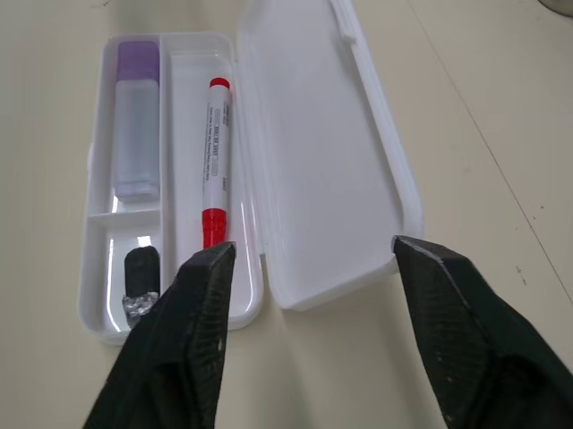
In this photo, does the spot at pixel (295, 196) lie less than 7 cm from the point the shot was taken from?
No
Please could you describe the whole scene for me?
A white plastic case lies open on a pale, cream-coloured surface, with its lid folded out to the right. Its compartments hold a red and white marker, a translucent item with a purple top, and a small black object with a shiny end. Two dark gripper fingers reach in from the bottom of the view.
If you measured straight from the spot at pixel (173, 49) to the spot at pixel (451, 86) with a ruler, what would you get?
21.2 cm
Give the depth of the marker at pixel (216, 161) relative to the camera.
20.5 cm
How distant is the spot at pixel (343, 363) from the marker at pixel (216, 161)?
13.0 cm
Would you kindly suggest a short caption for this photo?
Open white case on a table
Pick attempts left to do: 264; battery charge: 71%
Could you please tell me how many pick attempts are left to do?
264 pick attempts
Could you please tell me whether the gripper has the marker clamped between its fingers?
No, the fingers are open.
